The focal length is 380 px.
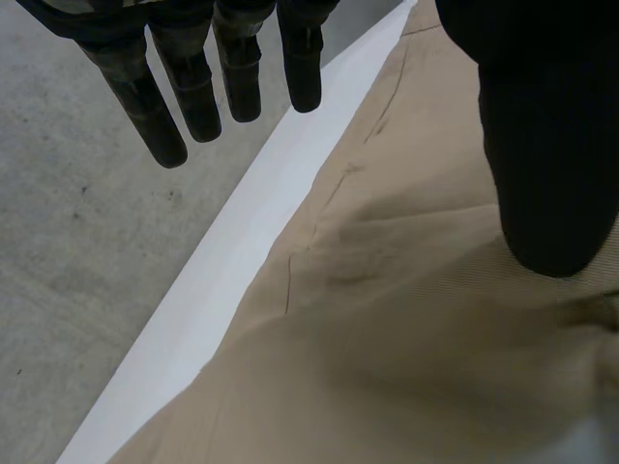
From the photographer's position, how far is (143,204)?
54.5 centimetres

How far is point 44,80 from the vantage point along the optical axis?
49.8 centimetres

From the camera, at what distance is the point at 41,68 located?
500 mm

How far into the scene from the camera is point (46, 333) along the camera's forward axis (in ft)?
1.420

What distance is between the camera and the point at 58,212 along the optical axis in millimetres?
472

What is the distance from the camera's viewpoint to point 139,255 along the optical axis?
0.523 meters

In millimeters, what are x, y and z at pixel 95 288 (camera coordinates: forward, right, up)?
(478, -272, -68)

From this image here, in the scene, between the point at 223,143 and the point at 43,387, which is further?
the point at 223,143

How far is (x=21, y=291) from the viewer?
42.8 centimetres

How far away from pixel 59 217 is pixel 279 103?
46.8cm

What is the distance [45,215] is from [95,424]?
254 millimetres

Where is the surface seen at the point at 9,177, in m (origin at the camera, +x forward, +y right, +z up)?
(0.447, -0.358, 0.069)

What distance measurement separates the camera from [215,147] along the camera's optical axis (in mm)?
650

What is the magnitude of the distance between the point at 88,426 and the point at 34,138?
354 millimetres

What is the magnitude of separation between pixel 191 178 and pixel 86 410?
34.7 centimetres

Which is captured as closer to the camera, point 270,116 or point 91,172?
point 91,172

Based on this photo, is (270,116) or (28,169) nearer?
(28,169)

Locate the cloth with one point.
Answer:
[405, 319]
